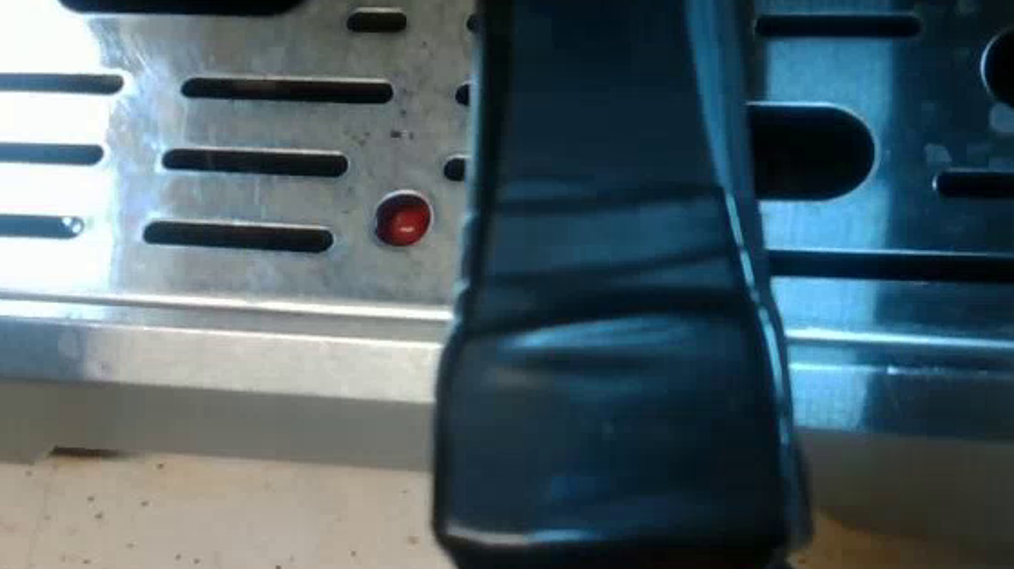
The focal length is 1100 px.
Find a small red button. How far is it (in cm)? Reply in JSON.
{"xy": [401, 218], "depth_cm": 20.4}
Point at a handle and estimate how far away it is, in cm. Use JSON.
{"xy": [617, 379], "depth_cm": 8.7}
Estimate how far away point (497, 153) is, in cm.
9.8
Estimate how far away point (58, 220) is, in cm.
21.1
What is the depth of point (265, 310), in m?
0.200
